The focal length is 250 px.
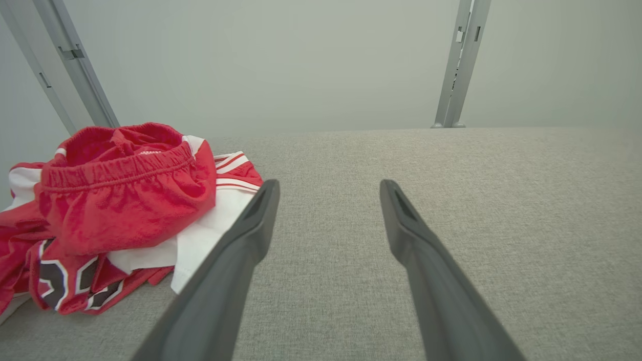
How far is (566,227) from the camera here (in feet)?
0.75

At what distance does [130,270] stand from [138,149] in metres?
0.13

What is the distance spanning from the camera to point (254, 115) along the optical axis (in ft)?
2.41

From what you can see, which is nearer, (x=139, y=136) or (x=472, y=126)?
(x=139, y=136)

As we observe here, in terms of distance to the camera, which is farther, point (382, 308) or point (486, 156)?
point (486, 156)

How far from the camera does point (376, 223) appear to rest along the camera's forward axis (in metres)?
0.25

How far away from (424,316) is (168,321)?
63 mm

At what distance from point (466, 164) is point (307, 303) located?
0.26m

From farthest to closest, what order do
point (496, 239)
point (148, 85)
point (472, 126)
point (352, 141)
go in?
point (472, 126) > point (148, 85) > point (352, 141) > point (496, 239)

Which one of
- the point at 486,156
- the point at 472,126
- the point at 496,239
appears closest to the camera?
the point at 496,239

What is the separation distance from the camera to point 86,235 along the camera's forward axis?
15.8 cm

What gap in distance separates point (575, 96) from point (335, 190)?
2.875 ft

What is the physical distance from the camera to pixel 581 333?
16.1 centimetres

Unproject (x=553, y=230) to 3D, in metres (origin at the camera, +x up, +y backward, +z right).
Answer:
(-0.047, -0.227, 0.217)

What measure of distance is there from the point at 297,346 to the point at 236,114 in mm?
683

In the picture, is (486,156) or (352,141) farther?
(352,141)

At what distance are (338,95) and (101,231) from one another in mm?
638

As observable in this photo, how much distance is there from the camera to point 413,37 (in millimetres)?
617

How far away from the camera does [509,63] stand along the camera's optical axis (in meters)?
0.65

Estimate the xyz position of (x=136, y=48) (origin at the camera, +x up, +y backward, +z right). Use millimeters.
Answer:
(341, -621, -476)

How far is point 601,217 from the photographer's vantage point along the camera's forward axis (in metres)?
0.23

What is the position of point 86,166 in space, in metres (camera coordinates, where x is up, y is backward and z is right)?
(0.010, -0.162, -0.157)

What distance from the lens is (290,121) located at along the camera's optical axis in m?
0.75
